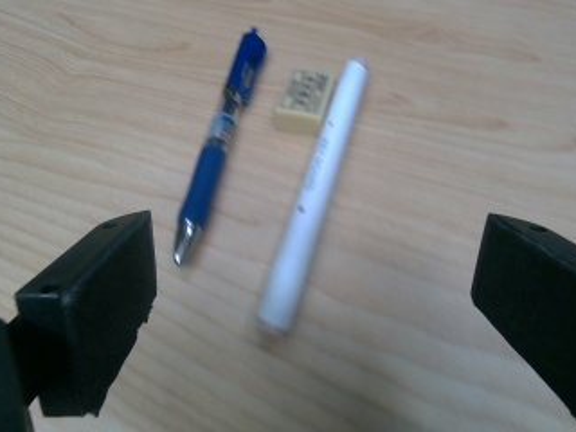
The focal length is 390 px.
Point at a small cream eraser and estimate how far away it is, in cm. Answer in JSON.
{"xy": [303, 89], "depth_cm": 18.5}
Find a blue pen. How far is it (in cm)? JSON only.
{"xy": [220, 141], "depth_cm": 17.3}
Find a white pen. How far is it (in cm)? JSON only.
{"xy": [314, 189], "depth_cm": 15.5}
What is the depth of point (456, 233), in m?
0.155
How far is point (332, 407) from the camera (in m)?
0.123
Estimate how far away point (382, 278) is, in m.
0.146
